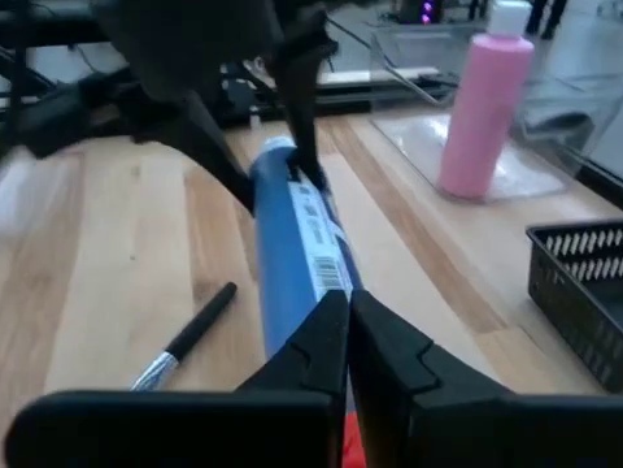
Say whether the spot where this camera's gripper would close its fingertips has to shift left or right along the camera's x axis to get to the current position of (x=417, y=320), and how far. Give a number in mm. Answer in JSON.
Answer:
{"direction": "right", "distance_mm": 63}

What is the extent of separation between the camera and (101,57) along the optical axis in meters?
0.791

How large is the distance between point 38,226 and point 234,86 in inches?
11.68

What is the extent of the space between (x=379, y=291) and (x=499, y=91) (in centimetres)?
19.5

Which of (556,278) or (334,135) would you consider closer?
(556,278)

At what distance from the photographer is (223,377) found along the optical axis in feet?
0.822

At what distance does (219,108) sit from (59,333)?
0.330 meters

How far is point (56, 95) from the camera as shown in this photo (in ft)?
0.572

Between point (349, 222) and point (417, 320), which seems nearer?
point (417, 320)

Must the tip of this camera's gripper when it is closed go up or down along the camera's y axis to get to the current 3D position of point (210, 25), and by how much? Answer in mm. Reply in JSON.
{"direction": "up", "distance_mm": 81}

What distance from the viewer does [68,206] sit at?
1.256 feet

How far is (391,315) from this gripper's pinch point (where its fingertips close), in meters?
0.023

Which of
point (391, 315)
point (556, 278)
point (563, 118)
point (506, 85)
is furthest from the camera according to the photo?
point (563, 118)

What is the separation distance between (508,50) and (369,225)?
6.97 inches

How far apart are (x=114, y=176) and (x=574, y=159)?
45.8 cm

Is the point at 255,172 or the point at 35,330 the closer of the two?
the point at 255,172

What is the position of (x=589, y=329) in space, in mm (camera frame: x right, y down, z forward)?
(162, 56, 245)

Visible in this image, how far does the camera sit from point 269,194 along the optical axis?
0.685 ft

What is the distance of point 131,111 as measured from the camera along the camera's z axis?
0.600ft

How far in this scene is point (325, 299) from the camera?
97 millimetres

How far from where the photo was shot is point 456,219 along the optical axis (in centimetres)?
38.5

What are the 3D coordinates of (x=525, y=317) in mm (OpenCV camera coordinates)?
(149, 59, 295)

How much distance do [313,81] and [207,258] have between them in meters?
0.185

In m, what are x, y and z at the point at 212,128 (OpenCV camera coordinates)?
(-0.049, -0.052, 0.207)

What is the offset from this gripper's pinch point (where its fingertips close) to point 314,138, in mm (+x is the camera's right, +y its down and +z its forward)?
(-8, -67, 106)

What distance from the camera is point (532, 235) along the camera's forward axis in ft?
0.931

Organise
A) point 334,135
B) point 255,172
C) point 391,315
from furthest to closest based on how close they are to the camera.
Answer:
point 334,135 > point 255,172 > point 391,315
